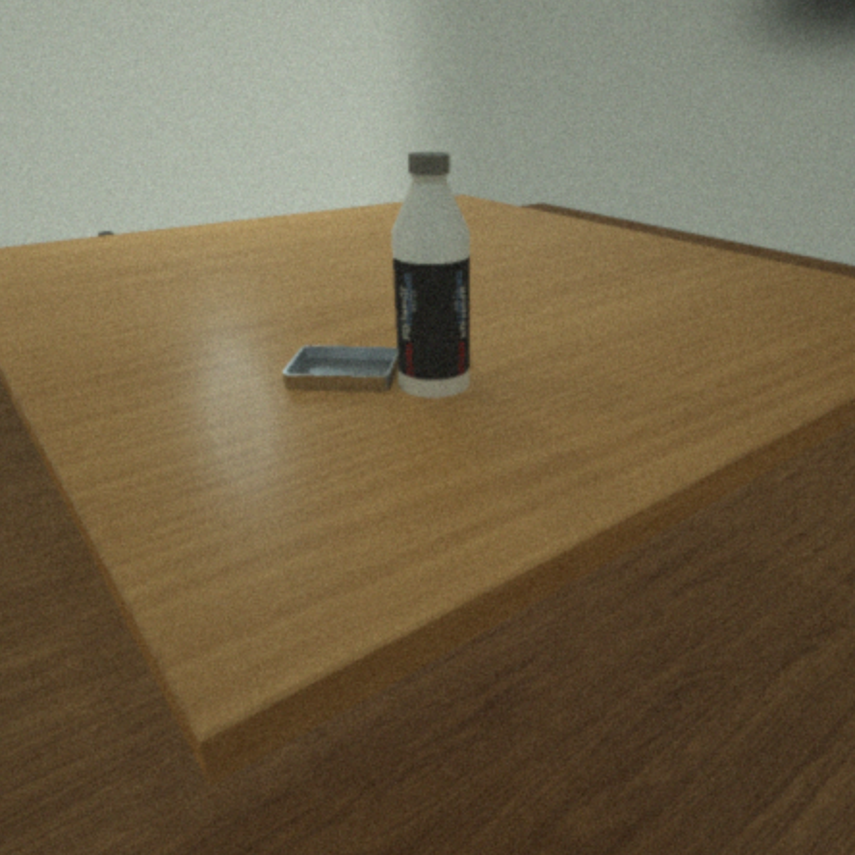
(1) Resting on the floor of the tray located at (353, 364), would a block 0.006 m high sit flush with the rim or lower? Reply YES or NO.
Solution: YES.
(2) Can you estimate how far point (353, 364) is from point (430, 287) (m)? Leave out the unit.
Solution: 0.132
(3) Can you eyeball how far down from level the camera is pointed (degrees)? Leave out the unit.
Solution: 27
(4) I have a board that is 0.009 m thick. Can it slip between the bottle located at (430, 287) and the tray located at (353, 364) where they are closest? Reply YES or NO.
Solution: NO.
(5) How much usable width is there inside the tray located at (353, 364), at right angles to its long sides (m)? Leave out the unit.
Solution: 0.064
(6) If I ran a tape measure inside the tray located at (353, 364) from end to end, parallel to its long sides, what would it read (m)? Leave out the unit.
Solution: 0.083
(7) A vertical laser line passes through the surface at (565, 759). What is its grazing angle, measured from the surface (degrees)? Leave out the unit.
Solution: 90
